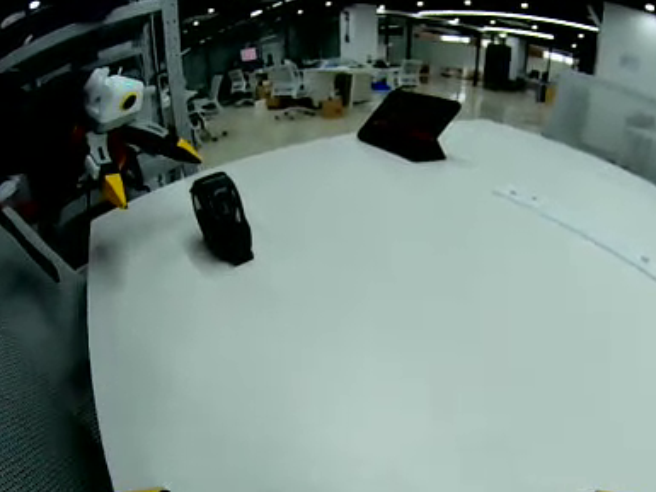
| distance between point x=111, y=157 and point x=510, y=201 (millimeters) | 548 |
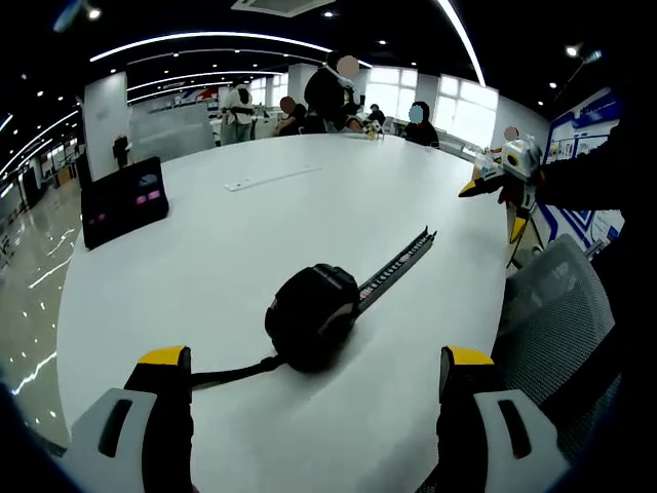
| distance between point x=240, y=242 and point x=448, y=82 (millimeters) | 6081 |
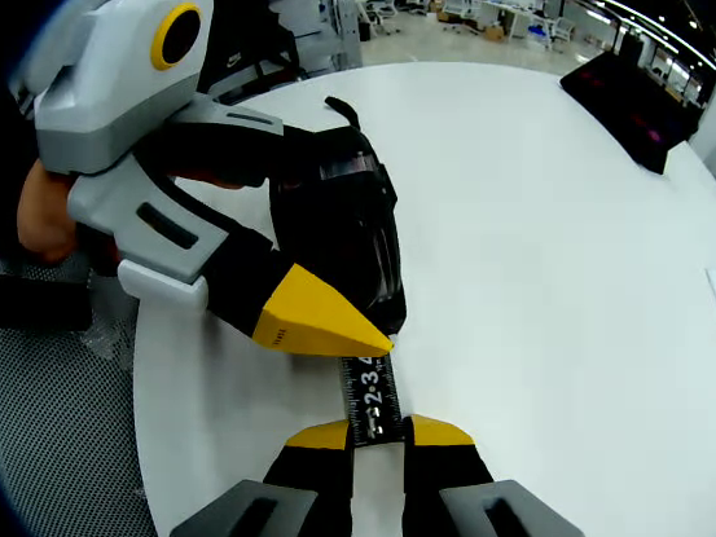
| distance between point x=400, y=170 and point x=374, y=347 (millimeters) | 153 |
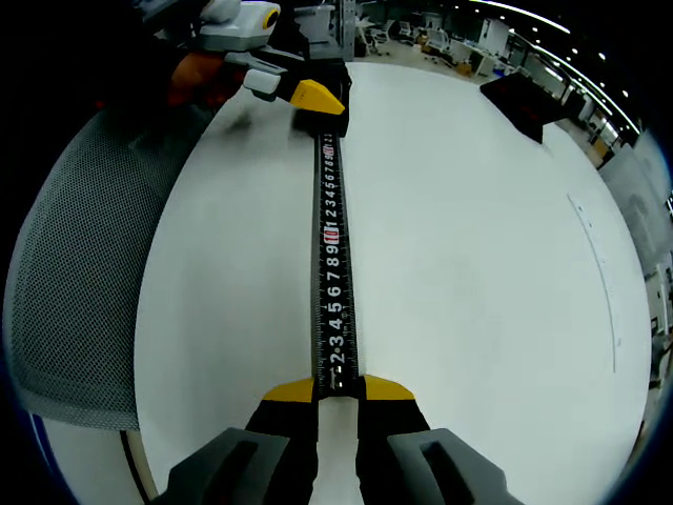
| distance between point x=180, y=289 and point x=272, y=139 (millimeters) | 186 |
